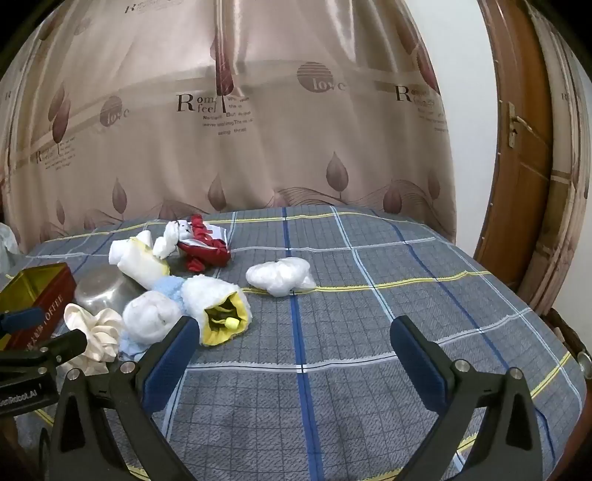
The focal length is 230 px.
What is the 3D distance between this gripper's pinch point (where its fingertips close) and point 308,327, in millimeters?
96

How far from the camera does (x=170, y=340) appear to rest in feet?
0.249

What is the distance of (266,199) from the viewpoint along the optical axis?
48.8 centimetres

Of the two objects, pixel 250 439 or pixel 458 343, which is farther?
pixel 458 343

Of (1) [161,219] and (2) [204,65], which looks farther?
(1) [161,219]

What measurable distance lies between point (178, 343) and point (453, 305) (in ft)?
0.944

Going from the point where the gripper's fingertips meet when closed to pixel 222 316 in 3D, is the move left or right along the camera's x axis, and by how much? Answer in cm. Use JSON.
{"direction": "left", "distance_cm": 6.7}

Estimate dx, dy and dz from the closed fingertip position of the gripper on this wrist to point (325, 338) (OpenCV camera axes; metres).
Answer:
(0.028, 0.046, 0.073)

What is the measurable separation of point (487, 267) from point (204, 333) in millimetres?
972

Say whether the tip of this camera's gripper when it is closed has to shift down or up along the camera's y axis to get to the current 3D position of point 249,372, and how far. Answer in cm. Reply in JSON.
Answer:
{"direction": "down", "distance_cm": 6.2}

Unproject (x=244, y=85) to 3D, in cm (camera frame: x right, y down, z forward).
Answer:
(-10.2, -33.3, 36.3)

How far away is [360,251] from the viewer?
0.356m

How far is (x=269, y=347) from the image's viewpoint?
191mm

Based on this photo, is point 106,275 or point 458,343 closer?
point 458,343

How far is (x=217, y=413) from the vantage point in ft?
0.421

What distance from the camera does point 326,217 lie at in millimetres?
450

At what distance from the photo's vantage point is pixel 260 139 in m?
0.429

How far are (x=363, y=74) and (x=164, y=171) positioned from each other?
1.621 feet

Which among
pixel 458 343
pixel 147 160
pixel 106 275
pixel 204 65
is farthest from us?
pixel 147 160

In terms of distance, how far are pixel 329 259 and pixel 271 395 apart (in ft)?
0.742

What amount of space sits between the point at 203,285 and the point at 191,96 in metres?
0.413

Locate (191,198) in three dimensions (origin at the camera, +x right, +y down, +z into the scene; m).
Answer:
(-0.234, -0.119, 0.467)

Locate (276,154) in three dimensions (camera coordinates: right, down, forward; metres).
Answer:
(-0.039, -0.205, 0.451)

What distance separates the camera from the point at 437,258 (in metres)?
0.325

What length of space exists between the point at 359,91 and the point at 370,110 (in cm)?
5.0

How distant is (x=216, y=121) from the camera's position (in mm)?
393

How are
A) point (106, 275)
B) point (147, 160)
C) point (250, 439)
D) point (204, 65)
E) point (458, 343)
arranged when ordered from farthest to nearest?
point (147, 160) > point (204, 65) > point (106, 275) > point (458, 343) > point (250, 439)
